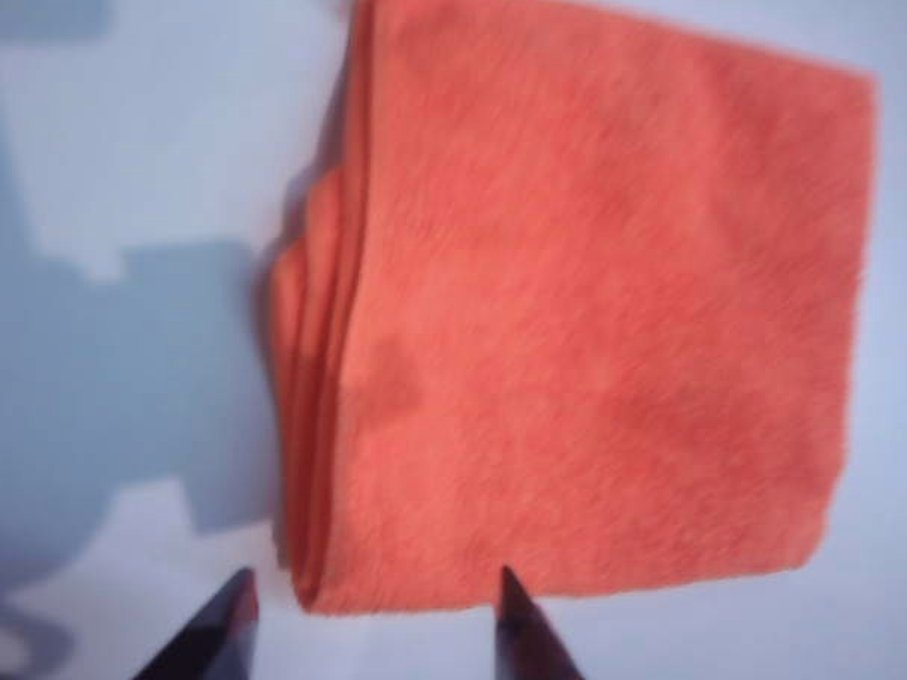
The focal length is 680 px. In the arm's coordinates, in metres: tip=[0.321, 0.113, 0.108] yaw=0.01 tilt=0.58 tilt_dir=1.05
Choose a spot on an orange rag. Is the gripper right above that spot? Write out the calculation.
Orange rag: at (579, 323)
Going straight down, the gripper lands at: (315, 486)
Gap right in the picture ≈ 0.067 m
Gap up in the picture ≈ 0.037 m
Picture right, in the arm's axes = (cos(yaw), sin(yaw)) = (cos(0.01), sin(0.01)) = (1.000, 0.010)
Picture up, in the arm's axes = (-sin(yaw), cos(yaw)) = (-0.010, 1.000)
Move = gap right × picture right + gap up × picture up = 0.067 × (1.000, 0.010) + 0.037 × (-0.010, 1.000) = (0.067, 0.038) m
Goal = tip + move = (0.321, 0.113) + (0.067, 0.038) = (0.388, 0.151) m
Distance to move = √(0.067² + 0.038²) = 0.077 m
Lined up (within 0.02 m)? 0.077 ≥ 0.02, so no
